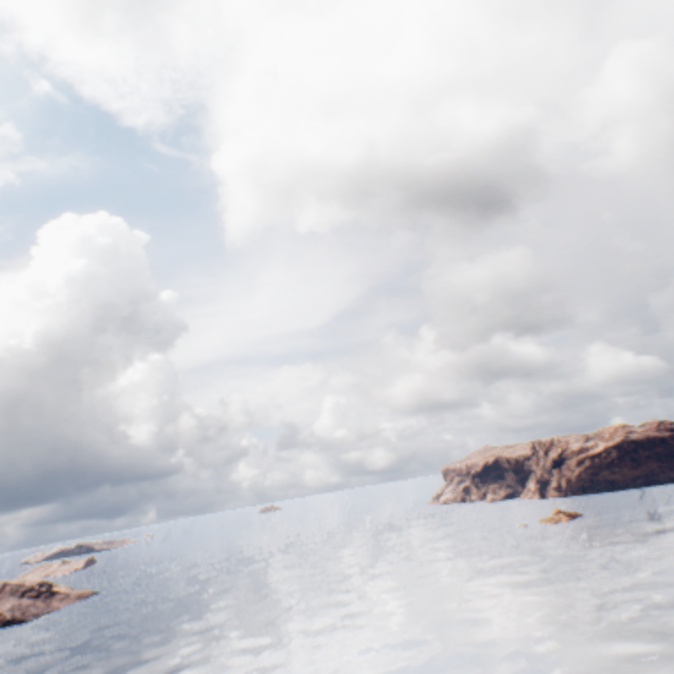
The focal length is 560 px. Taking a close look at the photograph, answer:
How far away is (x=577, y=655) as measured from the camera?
178 feet

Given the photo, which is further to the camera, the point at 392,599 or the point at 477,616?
the point at 392,599

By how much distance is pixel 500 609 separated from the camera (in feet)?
234

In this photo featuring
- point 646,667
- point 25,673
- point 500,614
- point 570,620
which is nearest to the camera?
point 646,667

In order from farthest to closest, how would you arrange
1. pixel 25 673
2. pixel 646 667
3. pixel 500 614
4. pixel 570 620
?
pixel 25 673 → pixel 500 614 → pixel 570 620 → pixel 646 667

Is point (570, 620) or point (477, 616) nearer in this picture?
point (570, 620)

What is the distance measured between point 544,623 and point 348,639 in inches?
806

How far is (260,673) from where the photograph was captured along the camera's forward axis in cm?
6177

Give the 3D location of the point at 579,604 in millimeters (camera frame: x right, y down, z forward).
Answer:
(24697, 27301, 68576)

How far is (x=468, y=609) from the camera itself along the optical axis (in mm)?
73145

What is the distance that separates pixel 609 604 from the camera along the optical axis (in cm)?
6687

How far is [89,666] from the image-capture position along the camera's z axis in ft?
243

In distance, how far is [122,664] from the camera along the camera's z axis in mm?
72856

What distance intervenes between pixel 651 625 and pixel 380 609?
32299mm

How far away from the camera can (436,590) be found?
280ft

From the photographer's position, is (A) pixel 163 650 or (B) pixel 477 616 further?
(A) pixel 163 650

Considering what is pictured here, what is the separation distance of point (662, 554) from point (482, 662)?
41775 millimetres

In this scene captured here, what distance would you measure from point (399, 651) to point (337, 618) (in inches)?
724

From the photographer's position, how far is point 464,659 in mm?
57174

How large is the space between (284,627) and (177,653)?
13.6 metres

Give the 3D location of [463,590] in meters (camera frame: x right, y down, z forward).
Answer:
(15.37, 32.11, 82.81)

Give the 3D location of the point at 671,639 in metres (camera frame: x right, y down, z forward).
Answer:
(26.63, 23.97, 54.51)

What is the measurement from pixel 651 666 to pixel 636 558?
39.1m
